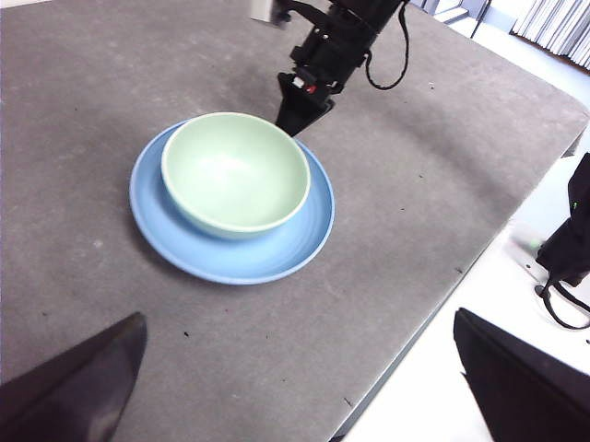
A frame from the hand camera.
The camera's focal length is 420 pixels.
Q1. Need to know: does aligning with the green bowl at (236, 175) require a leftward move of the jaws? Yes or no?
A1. yes

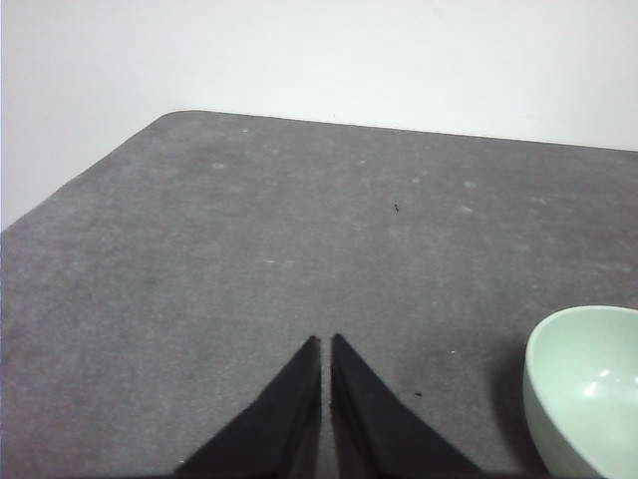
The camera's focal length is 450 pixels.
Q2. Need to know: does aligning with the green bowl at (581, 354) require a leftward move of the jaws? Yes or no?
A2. no

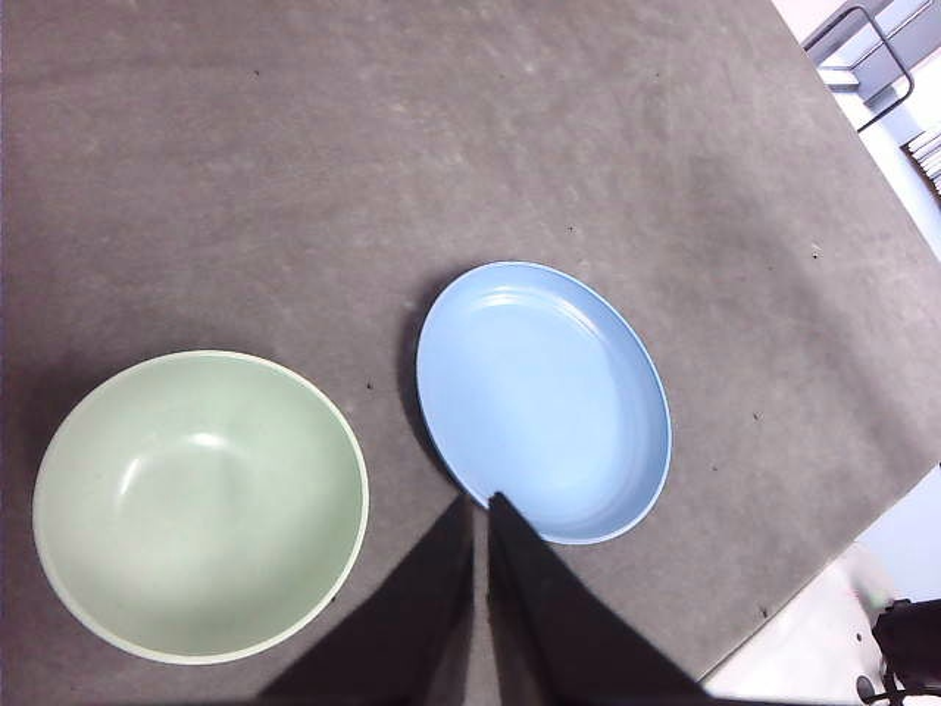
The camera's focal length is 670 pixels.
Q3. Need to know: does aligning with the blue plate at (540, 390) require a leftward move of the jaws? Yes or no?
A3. no

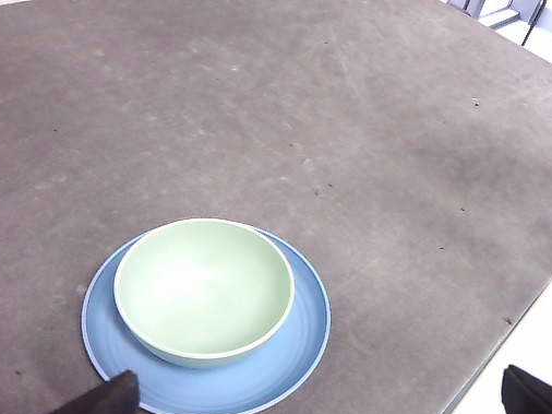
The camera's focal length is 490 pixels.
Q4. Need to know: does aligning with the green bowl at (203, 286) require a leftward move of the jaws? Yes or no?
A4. yes

